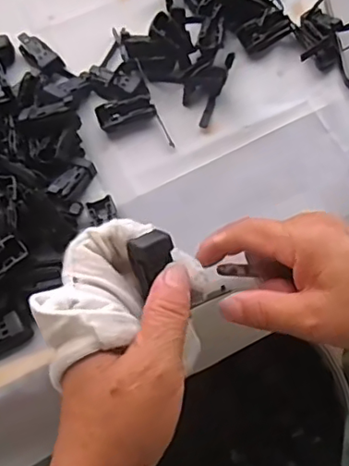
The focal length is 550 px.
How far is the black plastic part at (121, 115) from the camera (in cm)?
45.5
